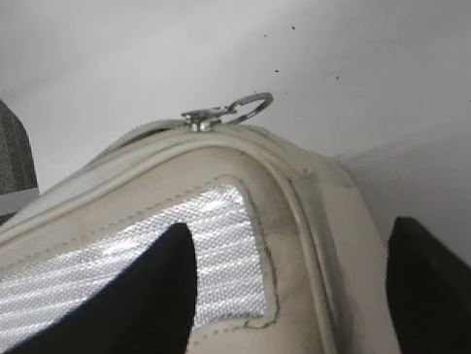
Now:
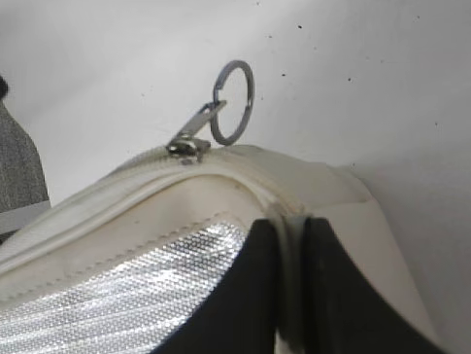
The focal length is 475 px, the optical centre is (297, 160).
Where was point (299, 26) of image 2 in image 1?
[293, 27]
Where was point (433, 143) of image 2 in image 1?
[410, 139]
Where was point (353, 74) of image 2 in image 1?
[340, 73]
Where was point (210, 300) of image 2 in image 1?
on the gripper
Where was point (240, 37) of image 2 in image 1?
[234, 34]
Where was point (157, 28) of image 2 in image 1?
[154, 21]
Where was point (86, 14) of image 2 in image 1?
[82, 3]
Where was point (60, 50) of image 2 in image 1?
[54, 37]
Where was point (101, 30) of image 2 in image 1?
[97, 20]
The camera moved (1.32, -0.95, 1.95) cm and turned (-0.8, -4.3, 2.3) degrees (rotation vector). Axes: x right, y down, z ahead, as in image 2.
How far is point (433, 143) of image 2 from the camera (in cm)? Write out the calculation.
In image 1: (410, 139)
Lens distortion: small
With the camera's turn undone = (410, 139) rotated by (0.8, 4.3, -2.3) degrees = (447, 126)
Shift in y = 126 - 143 = -17 px
Pixels from centre = 126 - 160 = -34 px
Depth = (focal length * move down - pixels from centre * move ahead) / shift = (475 * (-0.95) - (-34) * 1.95) / (-17) = (-451.25 - (-66.3)) / (-17) = -384.95 / (-17) = 22.6 cm
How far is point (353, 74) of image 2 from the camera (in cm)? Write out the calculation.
In image 1: (340, 73)
Lens distortion: small
With the camera's turn undone = (340, 73) rotated by (0.8, 4.3, -2.3) degrees = (373, 63)
Shift in x = 373 - 353 = 20 px
Pixels from centre = 373 - 297 = 76 px
Depth = (focal length * move right - pixels from centre * move ahead) / shift = (475 * 1.32 - 76 * 1.95) / 20 = (627 - 148.2) / 20 = 478.8 / 20 = 23.9 cm
